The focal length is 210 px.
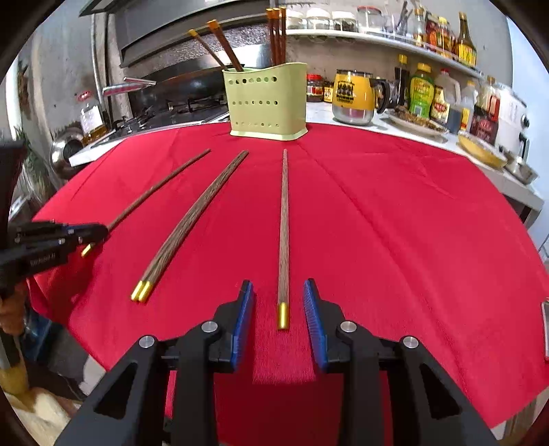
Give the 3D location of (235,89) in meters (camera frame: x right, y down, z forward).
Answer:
(-0.072, -0.254, 0.302)

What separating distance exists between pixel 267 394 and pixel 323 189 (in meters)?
0.192

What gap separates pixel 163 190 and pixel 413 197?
0.306 meters

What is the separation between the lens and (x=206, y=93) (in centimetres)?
56.9

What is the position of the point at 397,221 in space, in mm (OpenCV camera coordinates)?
(115, -12, 178)

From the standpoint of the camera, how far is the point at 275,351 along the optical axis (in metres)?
0.106

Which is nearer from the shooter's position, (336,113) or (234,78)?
(234,78)

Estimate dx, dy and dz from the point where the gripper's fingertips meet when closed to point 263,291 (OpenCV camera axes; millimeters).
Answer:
(-10, 1, 6)

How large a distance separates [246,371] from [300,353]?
32mm

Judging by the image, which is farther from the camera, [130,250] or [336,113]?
[336,113]

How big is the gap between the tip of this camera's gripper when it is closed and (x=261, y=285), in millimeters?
15

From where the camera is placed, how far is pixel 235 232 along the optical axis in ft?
0.578

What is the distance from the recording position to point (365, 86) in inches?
13.76

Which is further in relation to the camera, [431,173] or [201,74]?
[201,74]

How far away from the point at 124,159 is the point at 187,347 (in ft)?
1.575

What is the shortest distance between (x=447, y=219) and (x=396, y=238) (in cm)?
8.8

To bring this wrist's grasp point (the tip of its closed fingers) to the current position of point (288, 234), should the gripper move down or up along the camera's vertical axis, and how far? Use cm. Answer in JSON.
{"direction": "up", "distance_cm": 3.6}

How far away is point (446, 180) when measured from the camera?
237 millimetres

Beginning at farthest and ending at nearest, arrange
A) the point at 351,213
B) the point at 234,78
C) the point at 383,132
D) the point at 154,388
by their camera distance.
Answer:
the point at 383,132 > the point at 234,78 > the point at 351,213 > the point at 154,388

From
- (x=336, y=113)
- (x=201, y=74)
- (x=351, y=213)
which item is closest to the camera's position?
(x=351, y=213)

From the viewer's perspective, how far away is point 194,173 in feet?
0.860

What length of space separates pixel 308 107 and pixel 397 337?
0.672 metres

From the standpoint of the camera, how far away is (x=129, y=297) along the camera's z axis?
0.425 ft

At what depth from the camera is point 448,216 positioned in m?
0.180

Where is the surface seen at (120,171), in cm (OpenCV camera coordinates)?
(-30.3, -12.2, 31.4)

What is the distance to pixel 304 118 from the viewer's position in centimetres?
34.0

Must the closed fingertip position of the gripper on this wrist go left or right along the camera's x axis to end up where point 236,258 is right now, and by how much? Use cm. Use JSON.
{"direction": "left", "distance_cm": 3.1}
